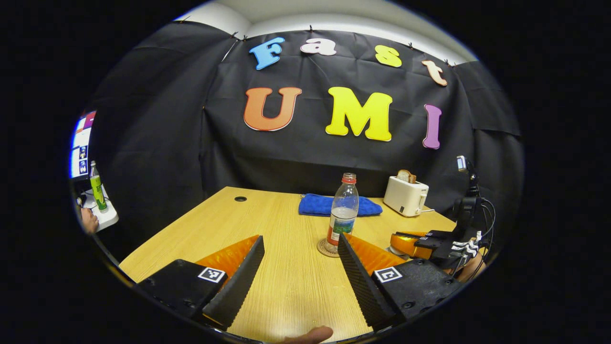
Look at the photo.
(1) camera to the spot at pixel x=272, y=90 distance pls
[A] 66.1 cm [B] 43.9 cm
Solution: [A]
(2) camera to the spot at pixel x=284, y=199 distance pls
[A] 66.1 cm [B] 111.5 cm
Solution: [A]
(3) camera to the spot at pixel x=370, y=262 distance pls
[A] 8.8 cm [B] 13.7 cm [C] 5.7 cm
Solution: [A]
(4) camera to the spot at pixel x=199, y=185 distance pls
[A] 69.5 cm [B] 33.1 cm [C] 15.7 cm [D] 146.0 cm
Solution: [A]
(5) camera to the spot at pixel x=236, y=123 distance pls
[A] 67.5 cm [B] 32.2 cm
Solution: [A]
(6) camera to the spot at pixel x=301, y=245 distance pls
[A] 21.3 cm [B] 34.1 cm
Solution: [B]
